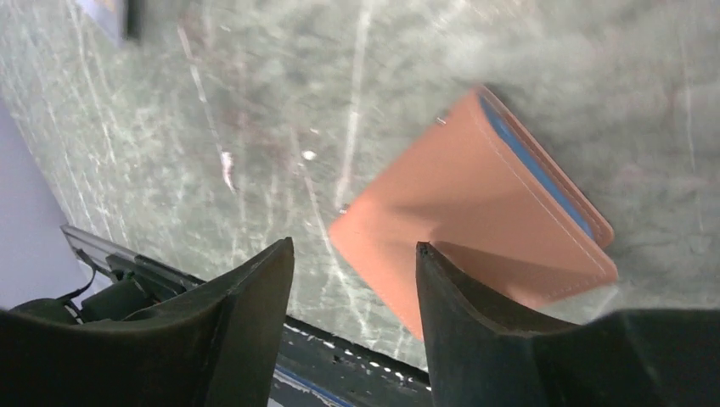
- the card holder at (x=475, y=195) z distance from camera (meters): 0.124
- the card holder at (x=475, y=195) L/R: right
